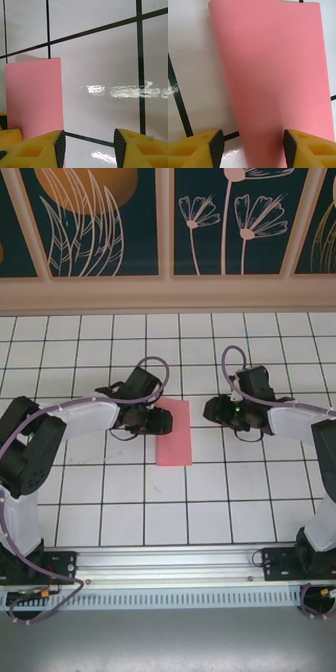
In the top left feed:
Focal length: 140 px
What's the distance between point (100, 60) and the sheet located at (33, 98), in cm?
9.8 cm
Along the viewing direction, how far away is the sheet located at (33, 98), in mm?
169 mm
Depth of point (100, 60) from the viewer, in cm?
12.0 cm
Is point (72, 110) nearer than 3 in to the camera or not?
no
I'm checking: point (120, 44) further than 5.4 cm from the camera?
yes
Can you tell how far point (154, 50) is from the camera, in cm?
9.6 cm
